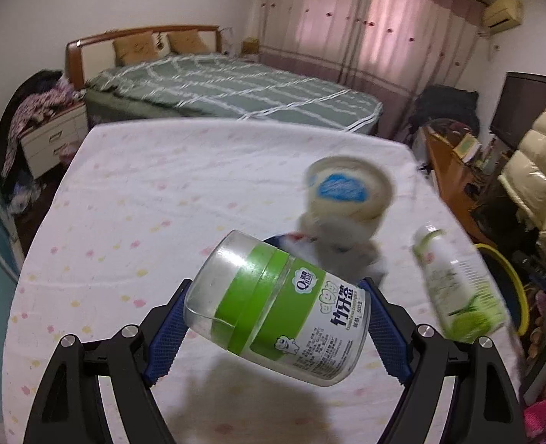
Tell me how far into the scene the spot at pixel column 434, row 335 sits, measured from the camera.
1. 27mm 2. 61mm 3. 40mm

2. 61mm

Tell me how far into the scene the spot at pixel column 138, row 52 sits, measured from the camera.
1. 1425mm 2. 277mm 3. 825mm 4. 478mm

1. 1425mm

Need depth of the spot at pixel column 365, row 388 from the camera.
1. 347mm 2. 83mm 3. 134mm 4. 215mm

3. 134mm

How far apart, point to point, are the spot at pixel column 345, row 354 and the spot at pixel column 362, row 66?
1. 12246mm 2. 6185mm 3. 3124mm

3. 3124mm

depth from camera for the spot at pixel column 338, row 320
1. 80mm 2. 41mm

1. 80mm

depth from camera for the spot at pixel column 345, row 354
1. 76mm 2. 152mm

1. 76mm

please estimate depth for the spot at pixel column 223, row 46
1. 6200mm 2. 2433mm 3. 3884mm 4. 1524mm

2. 2433mm

